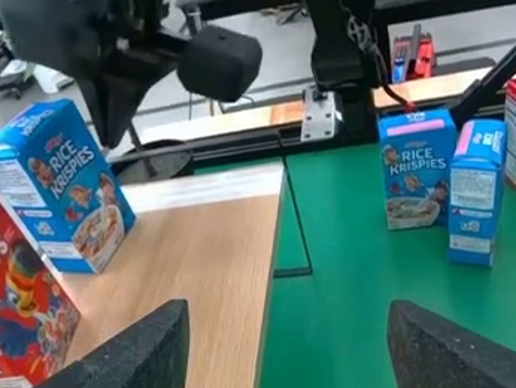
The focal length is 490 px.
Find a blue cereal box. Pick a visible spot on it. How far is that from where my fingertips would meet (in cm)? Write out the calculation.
Where the fingertips would meet: at (290, 320), depth ≈ 11.0 cm
Blue cereal box: at (41, 158), depth ≈ 33.8 cm
Ahead = object depth − fingertip depth = 33.8 − 11.0 = 22.8 cm
Right of the fingertips ≈ -15.4 cm
Down from the fingertips ≈ -7.3 cm
Total distance = √(ahead² + right² + down²) = √(22.8² + (-15.4)² + (-7.3)²) = 28.5 cm
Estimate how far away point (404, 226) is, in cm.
54.4
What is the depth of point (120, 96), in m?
0.33
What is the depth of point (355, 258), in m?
0.54
